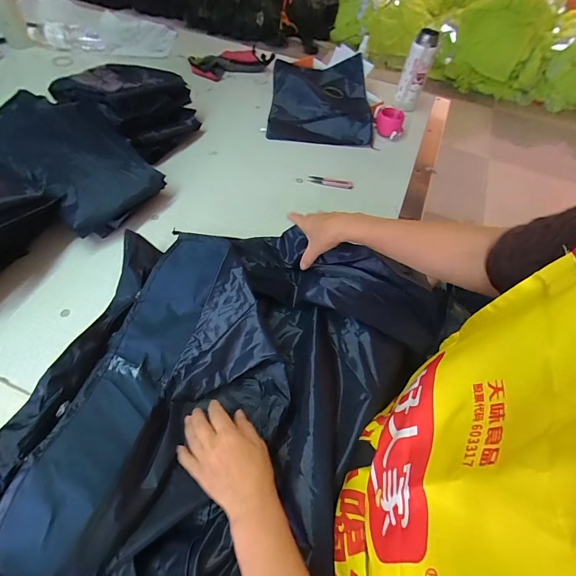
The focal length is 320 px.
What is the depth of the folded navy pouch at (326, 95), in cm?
91.8
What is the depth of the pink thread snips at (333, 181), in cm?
74.5
